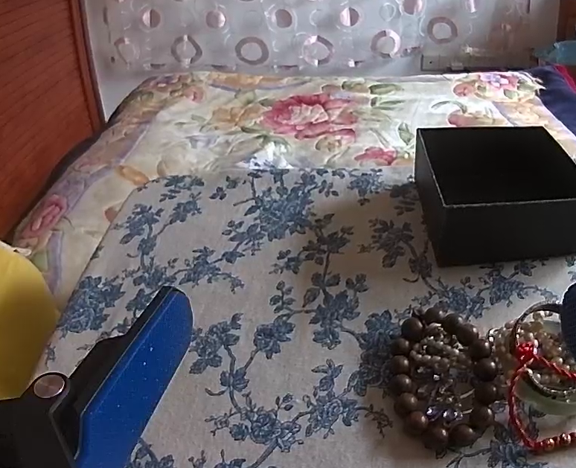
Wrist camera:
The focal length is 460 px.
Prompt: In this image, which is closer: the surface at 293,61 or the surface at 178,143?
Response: the surface at 178,143

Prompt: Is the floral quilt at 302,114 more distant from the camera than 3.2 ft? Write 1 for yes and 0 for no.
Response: 1

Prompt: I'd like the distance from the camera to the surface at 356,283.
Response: 1.1 ft

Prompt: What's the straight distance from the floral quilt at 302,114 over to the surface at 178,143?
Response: 1.2 ft

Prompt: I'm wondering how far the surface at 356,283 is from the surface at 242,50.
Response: 6.6 ft

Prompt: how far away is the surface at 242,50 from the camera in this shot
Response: 6.9 ft

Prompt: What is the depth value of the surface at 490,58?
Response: 6.5 ft

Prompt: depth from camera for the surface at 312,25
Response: 6.6 ft

